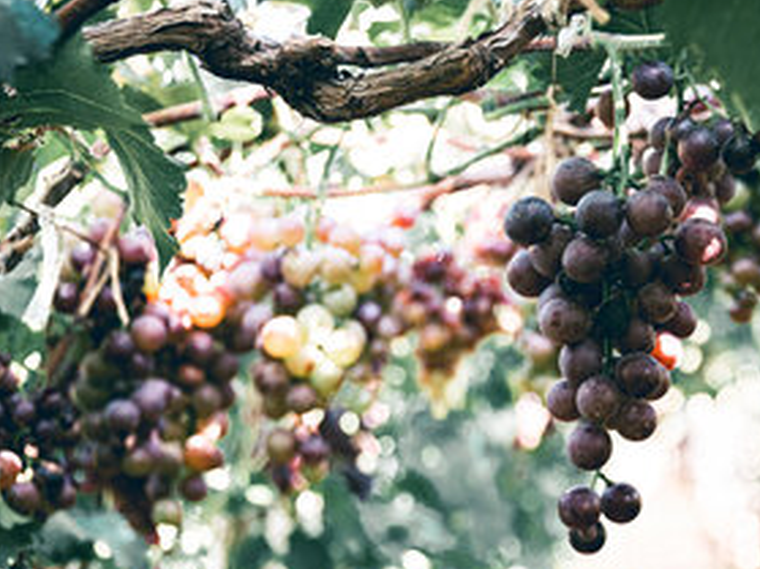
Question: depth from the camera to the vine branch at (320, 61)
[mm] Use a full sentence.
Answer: The camera sees the vine branch at (320, 61) at a depth of 694 mm.

